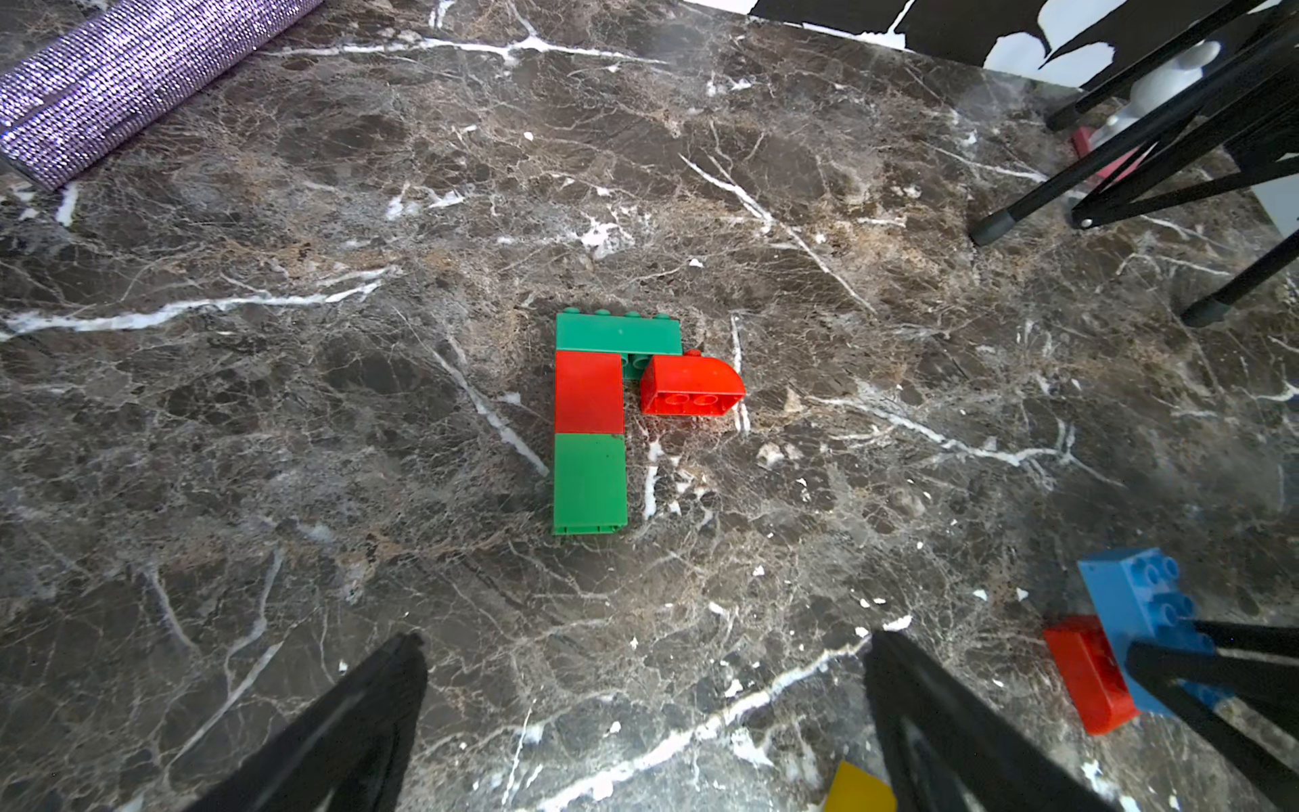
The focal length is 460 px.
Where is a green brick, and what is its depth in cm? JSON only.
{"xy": [588, 455], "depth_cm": 20.2}
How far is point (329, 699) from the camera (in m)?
0.075
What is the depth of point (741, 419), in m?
0.261
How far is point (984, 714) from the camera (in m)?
0.069
